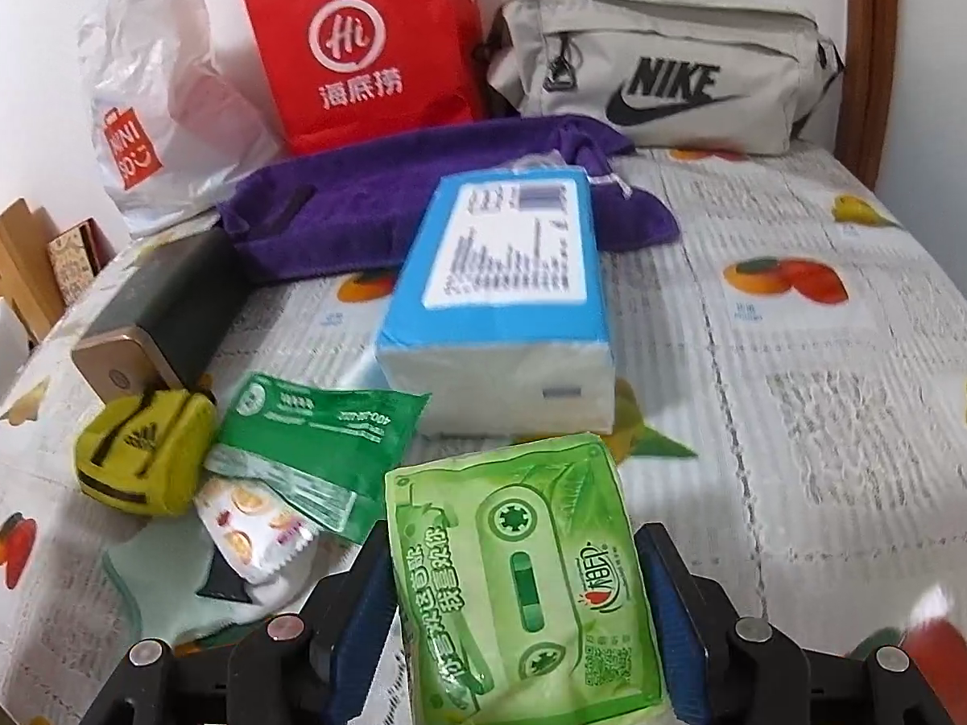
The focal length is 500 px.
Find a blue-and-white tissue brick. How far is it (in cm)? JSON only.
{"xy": [502, 310], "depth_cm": 18.4}
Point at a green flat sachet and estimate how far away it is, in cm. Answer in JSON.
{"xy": [312, 438], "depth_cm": 17.8}
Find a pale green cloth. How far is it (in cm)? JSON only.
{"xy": [167, 583], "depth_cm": 17.0}
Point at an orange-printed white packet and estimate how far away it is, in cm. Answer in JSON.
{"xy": [252, 531], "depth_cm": 17.1}
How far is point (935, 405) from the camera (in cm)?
19.8
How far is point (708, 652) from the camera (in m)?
0.069
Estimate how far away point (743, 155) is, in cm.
42.6
